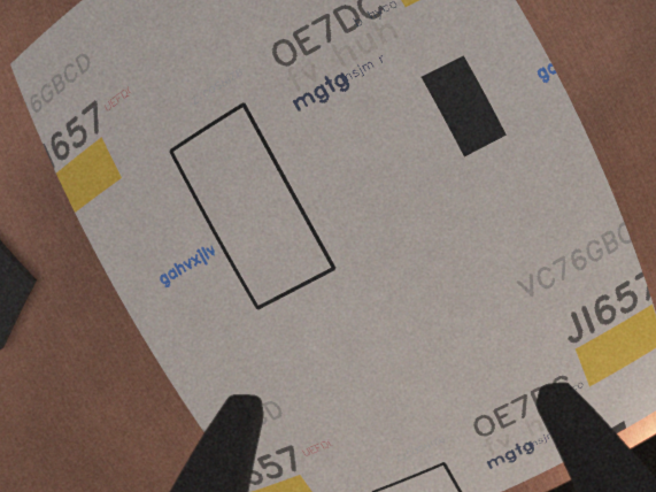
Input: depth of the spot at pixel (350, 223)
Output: Roughly 0.195m
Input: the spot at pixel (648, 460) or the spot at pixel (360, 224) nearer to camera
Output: The spot at pixel (360, 224)
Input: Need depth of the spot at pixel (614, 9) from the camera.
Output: Roughly 0.167m
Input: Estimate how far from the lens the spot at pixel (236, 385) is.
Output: Roughly 0.214m
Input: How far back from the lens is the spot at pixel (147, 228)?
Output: Roughly 0.206m
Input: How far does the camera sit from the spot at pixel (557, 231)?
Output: Roughly 0.186m
